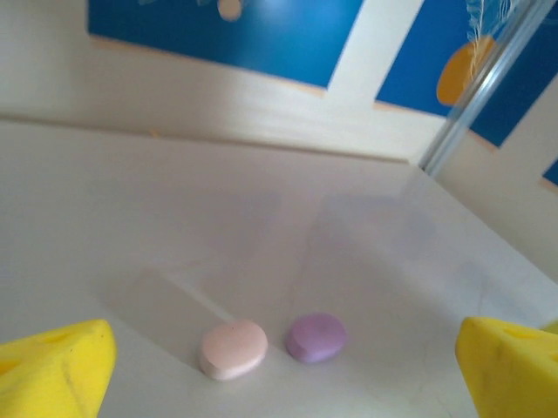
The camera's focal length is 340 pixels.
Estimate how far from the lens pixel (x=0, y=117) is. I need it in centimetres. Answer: I'd estimate 48.1 cm.
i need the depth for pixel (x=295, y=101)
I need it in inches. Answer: Roughly 26.0 in.
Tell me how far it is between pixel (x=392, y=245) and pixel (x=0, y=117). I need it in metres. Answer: I'd say 0.609 m.
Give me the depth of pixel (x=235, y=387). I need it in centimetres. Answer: It's about 28.6 cm away.
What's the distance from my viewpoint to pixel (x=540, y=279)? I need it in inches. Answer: Depth: 24.4 in.
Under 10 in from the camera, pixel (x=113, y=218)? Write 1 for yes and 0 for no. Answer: 0
